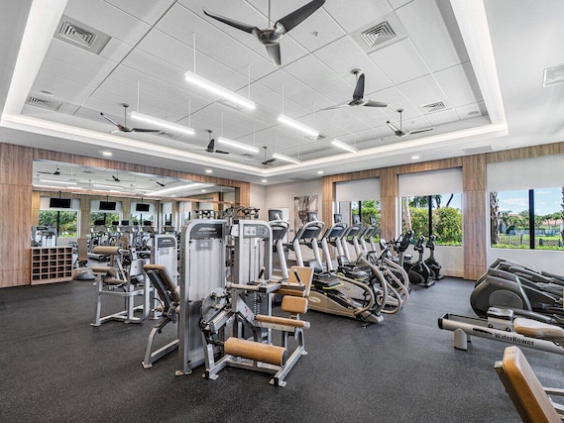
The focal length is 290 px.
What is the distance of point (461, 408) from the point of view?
231cm

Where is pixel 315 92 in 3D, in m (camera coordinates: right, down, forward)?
(0.58, -2.04, 4.94)

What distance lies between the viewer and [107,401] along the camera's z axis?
2.41 metres

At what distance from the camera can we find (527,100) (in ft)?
14.9

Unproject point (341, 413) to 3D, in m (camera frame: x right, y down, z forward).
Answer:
(0.46, 1.58, 2.25)

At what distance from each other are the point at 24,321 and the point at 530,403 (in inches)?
232

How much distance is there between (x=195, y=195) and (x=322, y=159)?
22.2ft

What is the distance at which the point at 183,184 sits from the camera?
459 inches

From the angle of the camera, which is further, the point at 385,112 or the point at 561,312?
the point at 385,112

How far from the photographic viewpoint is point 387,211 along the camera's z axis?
9.09 meters

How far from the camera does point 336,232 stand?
563 centimetres

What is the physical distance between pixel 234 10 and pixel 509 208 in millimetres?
7859

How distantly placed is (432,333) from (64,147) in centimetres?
849

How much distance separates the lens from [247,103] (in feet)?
13.6

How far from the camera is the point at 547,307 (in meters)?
3.91

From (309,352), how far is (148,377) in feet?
5.55

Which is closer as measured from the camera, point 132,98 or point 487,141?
point 132,98

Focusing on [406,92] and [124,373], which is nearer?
[124,373]

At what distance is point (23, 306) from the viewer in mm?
5121

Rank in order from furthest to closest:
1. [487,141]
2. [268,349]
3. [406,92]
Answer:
[487,141] → [406,92] → [268,349]

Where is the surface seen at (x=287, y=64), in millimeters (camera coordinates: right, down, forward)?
(85, -2083, 4098)

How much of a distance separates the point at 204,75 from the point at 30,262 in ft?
21.0

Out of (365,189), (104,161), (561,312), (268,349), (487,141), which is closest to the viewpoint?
(268,349)
